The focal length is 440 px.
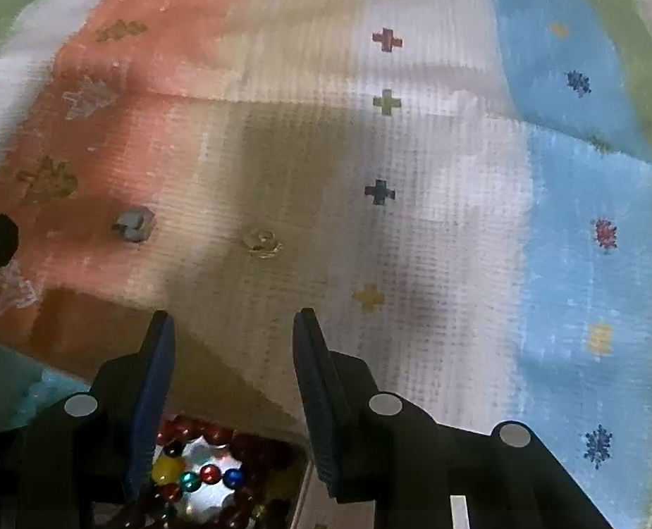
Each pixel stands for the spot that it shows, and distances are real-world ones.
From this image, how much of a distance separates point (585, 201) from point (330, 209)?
0.151m

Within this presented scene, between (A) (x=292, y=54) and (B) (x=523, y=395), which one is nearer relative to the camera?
(B) (x=523, y=395)

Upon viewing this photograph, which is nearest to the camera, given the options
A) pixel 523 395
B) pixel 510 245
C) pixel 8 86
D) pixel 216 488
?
pixel 216 488

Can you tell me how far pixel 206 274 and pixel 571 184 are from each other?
0.209 meters

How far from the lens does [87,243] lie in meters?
0.203

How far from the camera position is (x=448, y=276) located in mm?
207

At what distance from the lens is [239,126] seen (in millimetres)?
232

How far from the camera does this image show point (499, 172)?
22.0 centimetres

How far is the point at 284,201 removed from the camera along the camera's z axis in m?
0.220

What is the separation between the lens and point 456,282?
206 mm

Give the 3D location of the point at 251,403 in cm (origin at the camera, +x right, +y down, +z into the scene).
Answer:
(-3.2, 6.4, 18.8)

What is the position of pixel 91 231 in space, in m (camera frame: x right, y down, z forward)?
(-0.123, -0.016, 0.206)

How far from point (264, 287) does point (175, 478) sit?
9.9cm

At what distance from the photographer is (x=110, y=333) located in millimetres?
191

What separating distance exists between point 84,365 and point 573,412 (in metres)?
0.246

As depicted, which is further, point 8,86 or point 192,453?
point 8,86

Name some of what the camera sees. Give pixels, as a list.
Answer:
- grey ring [133, 226]
- gold ring [263, 241]

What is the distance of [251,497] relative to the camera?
169 mm
